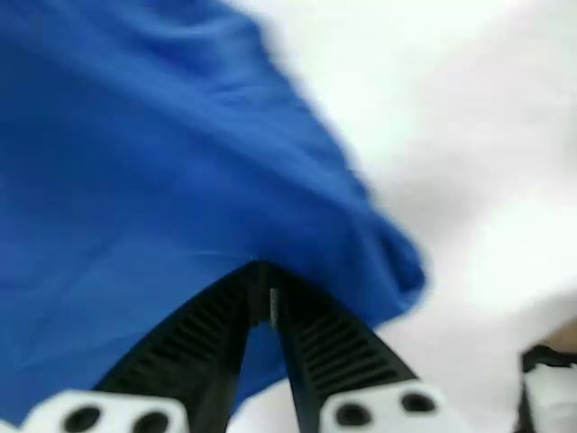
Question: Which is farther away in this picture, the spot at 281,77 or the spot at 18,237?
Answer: spot at 18,237

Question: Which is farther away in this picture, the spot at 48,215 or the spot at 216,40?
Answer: spot at 48,215

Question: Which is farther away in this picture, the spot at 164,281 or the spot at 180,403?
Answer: spot at 164,281

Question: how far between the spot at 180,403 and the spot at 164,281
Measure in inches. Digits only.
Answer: 3.1

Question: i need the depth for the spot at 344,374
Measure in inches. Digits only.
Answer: 3.3

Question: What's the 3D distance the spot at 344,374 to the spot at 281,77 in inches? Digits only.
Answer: 3.1

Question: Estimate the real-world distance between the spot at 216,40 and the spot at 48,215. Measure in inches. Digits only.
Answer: 3.3

